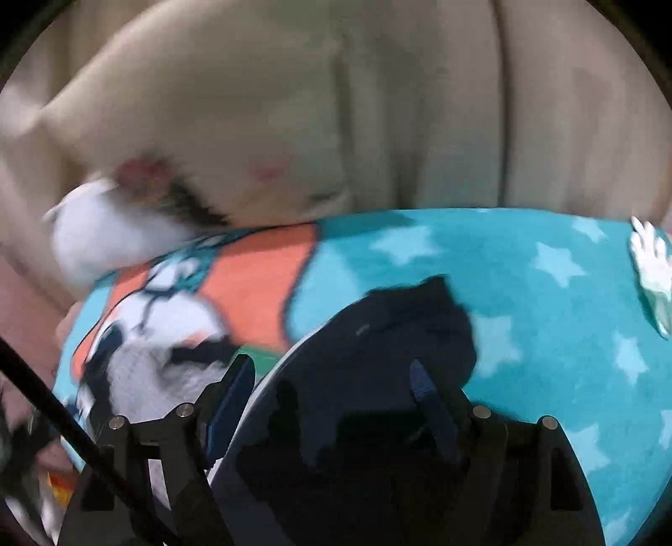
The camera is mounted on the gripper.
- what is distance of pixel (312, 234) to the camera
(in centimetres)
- 26.0cm
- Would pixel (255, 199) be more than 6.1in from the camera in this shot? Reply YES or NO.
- YES
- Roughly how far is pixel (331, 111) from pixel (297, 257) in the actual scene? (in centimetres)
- 13.9cm
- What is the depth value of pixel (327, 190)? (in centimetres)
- 24.8cm
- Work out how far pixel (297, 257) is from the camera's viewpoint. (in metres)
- 0.248m
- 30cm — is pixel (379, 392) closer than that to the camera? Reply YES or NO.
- YES
